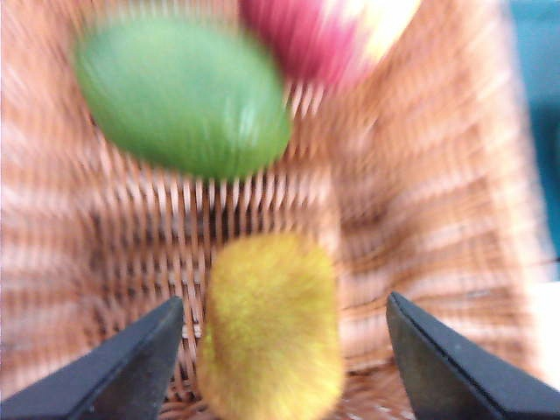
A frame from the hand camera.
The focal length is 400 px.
Left or right: where is the green oval fruit at column 184, row 96 relative to the jaws?
My answer: left.
alignment move for the tan fuzzy fruit at column 272, row 329?
Roughly 0.6 cm left and 1.6 cm down.
in the cam frame, jaws up or down toward the green oval fruit at column 184, row 96
Up.
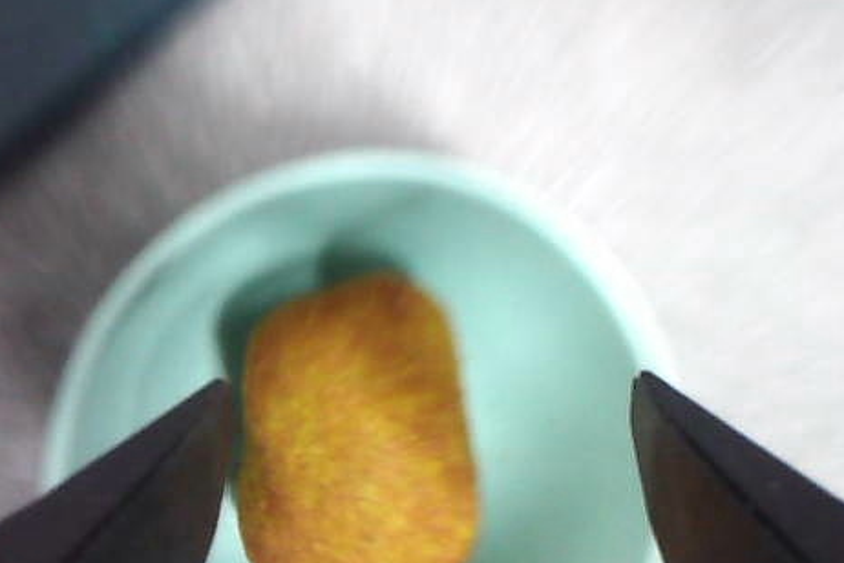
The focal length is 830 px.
Left or right: where is the bowl at column 561, row 309 relative to the jaws?
My answer: right.
alignment move for the golden fruit at column 358, row 437?
Roughly 1.6 cm left and 2.9 cm down.
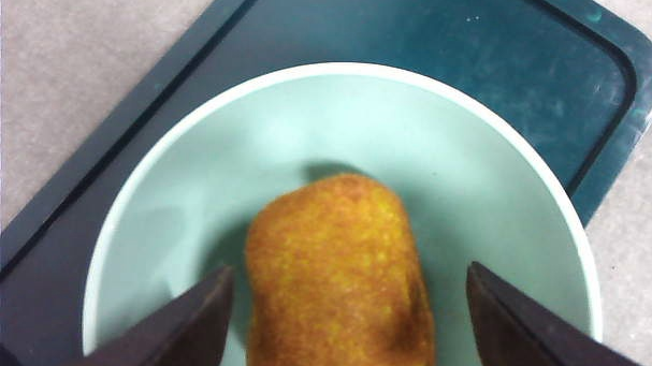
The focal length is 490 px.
alignment move for the tan-brown oval fruit at column 338, row 295?
Roughly 0.4 cm left and 0.7 cm down.
